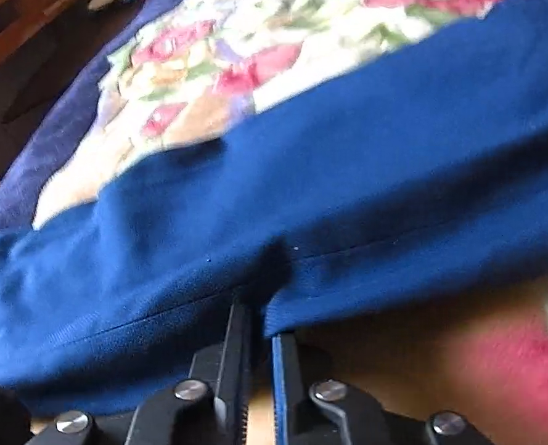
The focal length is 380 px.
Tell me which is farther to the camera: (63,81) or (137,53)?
(63,81)

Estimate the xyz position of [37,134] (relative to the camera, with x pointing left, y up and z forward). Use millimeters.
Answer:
(264, 100, 359)

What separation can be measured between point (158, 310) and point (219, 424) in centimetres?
7.2

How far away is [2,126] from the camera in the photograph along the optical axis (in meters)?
0.817

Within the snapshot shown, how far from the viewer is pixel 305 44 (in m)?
0.279

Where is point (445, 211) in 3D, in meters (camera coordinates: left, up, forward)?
(-0.056, 0.004, 0.115)

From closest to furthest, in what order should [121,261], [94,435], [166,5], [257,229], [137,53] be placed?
[94,435] → [257,229] → [121,261] → [137,53] → [166,5]

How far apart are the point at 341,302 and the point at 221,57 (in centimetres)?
27.6

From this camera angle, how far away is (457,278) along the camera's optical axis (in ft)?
0.349

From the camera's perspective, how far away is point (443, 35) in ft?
0.499

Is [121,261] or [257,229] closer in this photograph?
[257,229]

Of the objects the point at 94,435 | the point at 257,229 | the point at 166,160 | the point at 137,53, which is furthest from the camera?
the point at 137,53

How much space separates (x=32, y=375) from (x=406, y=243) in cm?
15.9

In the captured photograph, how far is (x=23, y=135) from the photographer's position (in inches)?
32.65

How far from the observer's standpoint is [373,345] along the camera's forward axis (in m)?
0.119

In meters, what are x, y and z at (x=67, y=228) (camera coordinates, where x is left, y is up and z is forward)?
(0.123, -0.003, 0.203)

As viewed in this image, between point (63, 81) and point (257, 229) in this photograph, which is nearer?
point (257, 229)

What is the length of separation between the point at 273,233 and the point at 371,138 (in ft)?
0.176

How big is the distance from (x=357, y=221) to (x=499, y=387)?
73mm

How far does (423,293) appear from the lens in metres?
0.109

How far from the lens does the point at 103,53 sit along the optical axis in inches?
18.42

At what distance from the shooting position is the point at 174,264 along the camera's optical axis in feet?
0.490
